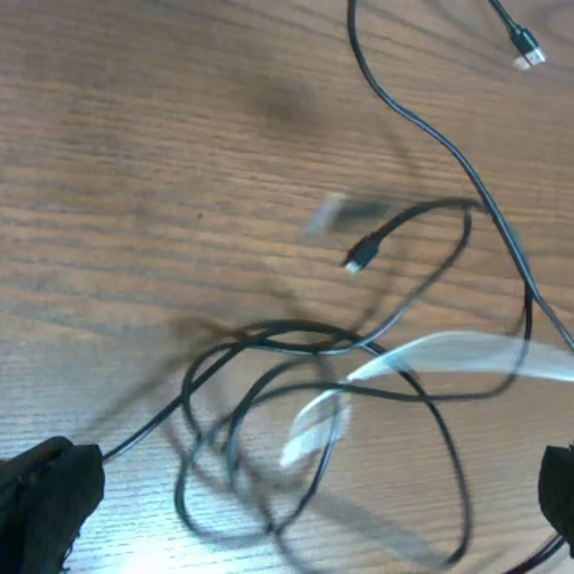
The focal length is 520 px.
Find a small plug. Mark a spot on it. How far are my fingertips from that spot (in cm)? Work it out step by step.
Where the fingertips would meet: pixel (319, 471), depth ≈ 9.5 cm
Small plug: pixel (361, 254), depth ≈ 35.4 cm
Ahead = object depth − fingertip depth = 35.4 − 9.5 = 25.9 cm
Right of the fingertips ≈ 2.6 cm
Down from the fingertips ≈ -5.6 cm
Distance = √(ahead² + right² + down²) = √(25.9² + 2.6² + (-5.6)²) = 26.6 cm
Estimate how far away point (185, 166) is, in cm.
30.9
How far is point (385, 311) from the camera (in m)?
0.36
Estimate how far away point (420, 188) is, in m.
0.38
